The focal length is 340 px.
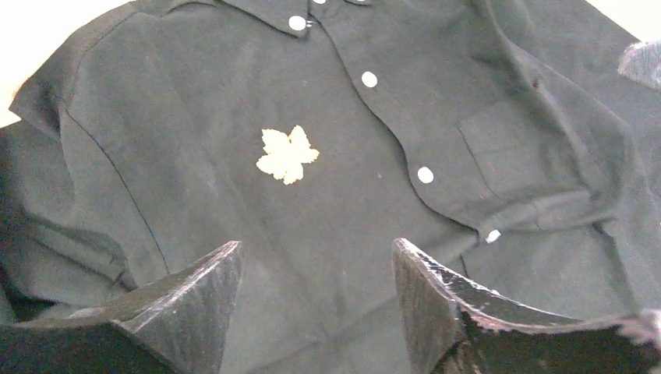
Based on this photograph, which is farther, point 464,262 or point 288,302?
point 464,262

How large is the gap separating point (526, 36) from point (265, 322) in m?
0.308

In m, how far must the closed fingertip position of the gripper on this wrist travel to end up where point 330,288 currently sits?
0.090

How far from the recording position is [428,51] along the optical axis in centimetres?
27.6

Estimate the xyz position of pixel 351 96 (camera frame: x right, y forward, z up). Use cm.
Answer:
(1.2, 26.0, 7.3)

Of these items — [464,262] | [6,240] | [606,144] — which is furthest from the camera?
[606,144]

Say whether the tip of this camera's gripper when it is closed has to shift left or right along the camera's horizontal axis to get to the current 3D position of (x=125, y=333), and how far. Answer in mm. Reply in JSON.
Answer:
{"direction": "left", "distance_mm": 35}

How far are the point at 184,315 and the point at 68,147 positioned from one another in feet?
0.540

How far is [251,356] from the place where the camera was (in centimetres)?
21.4

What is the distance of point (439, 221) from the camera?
0.260 metres

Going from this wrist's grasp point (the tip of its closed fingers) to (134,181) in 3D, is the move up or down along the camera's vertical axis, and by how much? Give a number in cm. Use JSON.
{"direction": "up", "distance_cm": 3.0}

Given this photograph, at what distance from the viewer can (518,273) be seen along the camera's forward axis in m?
0.278

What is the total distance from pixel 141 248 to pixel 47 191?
0.208ft

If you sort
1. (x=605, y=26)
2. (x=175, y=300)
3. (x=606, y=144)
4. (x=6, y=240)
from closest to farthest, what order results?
(x=175, y=300), (x=6, y=240), (x=606, y=144), (x=605, y=26)

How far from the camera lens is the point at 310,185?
0.243 m

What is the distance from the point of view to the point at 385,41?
27.0cm

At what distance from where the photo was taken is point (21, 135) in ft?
0.665

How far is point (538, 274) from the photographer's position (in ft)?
0.928

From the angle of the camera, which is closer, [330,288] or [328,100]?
[330,288]

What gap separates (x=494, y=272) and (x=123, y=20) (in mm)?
324

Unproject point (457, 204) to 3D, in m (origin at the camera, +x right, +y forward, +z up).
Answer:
(0.097, 0.266, -0.011)

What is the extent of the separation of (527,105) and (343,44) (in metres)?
0.164

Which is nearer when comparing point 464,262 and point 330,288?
point 330,288

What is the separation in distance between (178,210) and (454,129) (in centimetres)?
21.9

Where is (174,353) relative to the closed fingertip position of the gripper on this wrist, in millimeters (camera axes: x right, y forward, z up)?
(-35, -61, -18)

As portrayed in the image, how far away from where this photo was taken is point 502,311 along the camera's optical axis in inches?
2.83

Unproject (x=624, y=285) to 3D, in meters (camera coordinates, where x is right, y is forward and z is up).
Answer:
(0.265, 0.303, -0.087)
